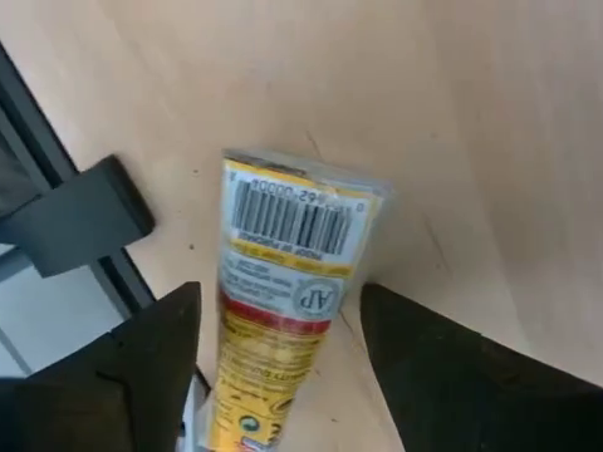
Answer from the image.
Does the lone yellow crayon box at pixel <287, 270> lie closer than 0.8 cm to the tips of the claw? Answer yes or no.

no

